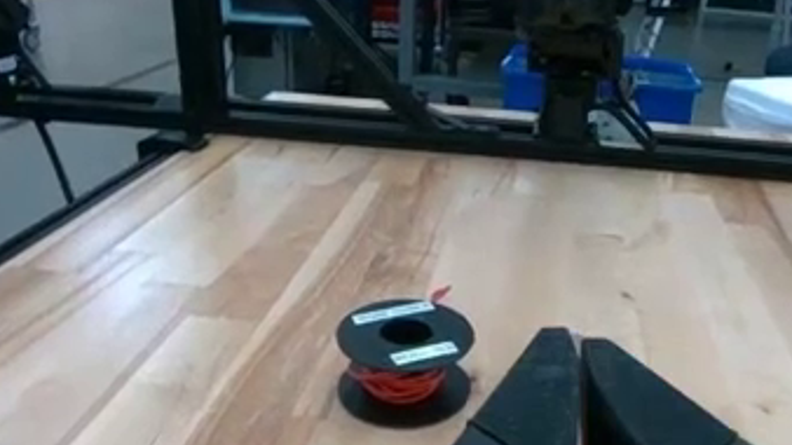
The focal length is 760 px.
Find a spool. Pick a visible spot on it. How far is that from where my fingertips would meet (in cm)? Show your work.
Where the fingertips would meet: at (580, 365), depth ≈ 10.9 cm
Spool: at (401, 338), depth ≈ 38.4 cm
Forward = object depth − fingertip depth = 38.4 − 10.9 = 27.5 cm
Right of the fingertips ≈ -6.4 cm
Down from the fingertips ≈ 3.3 cm
Straight-line distance = √(forward² + right² + down²) = √(27.5² + (-6.4)² + 3.3²) = 28.4 cm
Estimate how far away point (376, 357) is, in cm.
35.0
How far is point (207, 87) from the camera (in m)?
0.737
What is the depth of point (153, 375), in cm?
38.3
